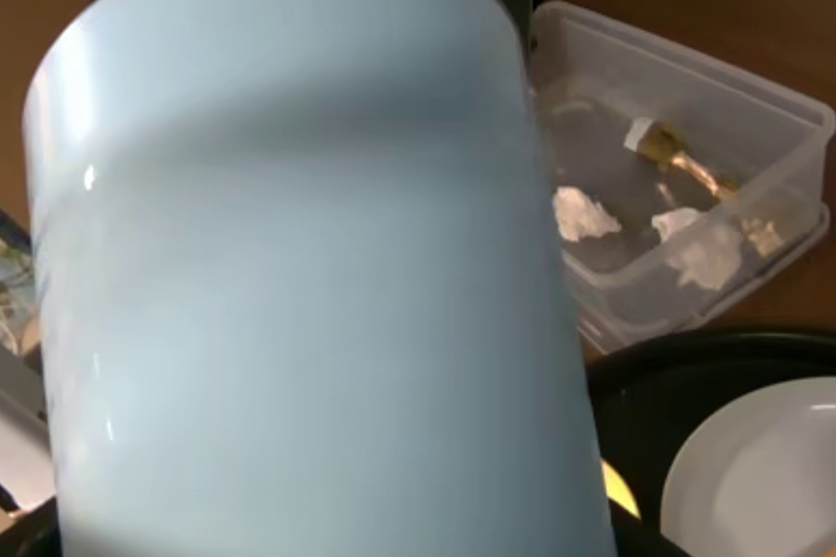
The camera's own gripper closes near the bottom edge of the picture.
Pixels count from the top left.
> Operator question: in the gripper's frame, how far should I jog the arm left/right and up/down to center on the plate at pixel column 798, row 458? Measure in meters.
0.283 meters right; 0.200 meters down
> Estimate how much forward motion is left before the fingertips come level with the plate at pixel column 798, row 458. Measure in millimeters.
262 millimeters
